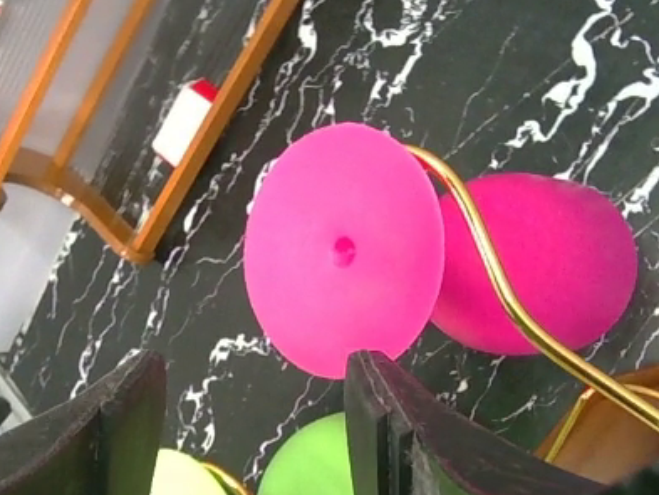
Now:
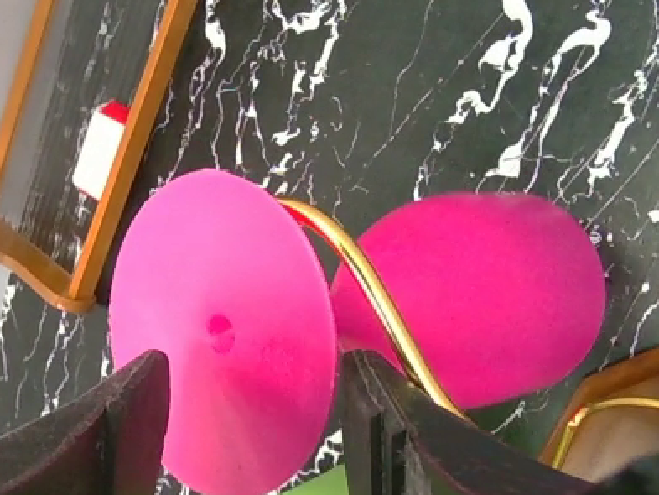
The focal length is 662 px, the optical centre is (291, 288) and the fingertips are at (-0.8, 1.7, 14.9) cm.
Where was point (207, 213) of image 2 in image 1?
[344, 159]
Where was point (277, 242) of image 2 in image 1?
[405, 184]
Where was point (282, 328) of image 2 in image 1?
[400, 250]
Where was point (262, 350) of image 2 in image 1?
[380, 265]
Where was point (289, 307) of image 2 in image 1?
[408, 235]
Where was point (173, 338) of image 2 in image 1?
[300, 253]
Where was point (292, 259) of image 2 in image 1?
[417, 198]
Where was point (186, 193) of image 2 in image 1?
[326, 143]
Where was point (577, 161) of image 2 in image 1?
[615, 195]
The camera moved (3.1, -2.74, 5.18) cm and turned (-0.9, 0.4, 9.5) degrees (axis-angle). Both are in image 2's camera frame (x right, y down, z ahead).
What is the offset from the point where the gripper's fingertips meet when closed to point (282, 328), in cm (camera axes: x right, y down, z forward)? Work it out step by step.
Match in image 1: (400, 250)
Lens distortion: small
Corrected for the turn = (400, 250) rotated by (0.9, -0.4, -9.5) degrees = (387, 223)
Disparity in x = 387 − 282 = 105 px
Pixels from centre = 387 − 291 = 96 px
Depth = (focal length × move right − pixels from centre × move ahead) / disparity = (662 × 3.1 − 96 × 5.18) / 105 = (2052.2 − 497.28) / 105 = 1554.92 / 105 = 14.8 cm
Right of the camera = (x − centre x) × depth / focal length = (282 − 291) × 14.8 / 662 = -0.2 cm
Down from the camera = (y − centre y) × depth / focal length = (328 − 288) × 14.8 / 662 = 0.9 cm
From the fingertips = (right, down, depth) − fingertips = (-0.2, 0.9, 14.8) − (-0.8, 1.7, 14.9) = (0.6, -0.8, -0.1) cm
If I closed now, would that point be between the fingertips? maybe
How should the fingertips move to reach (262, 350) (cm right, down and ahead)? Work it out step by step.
Match in image 1: (380, 265)
Lens distortion: small
Corrected for the turn = (380, 265) rotated by (0.9, -0.4, -9.5) degrees = (370, 241)
Disparity in y = 241 − 350 = -109 px
Pixels from centre = 241 − 288 = -47 px
Depth = (focal length × move down − pixels from centre × move ahead) / disparity = (662 × (-2.74) − (-47) × 5.18) / (-109) = (-1813.88 − (-243.46)) / (-109) = -1570.42 / (-109) = 14.4 cm
Right of the camera = (x − centre x) × depth / focal length = (262 − 291) × 14.4 / 662 = -0.6 cm
Down from the camera = (y − centre y) × depth / focal length = (350 − 288) × 14.4 / 662 = 1.3 cm
From the fingertips = (right, down, depth) − fingertips = (-0.6, 1.3, 14.4) − (-0.8, 1.7, 14.9) = (0.2, -0.4, -0.5) cm
If I closed now, would that point be between the fingertips? yes
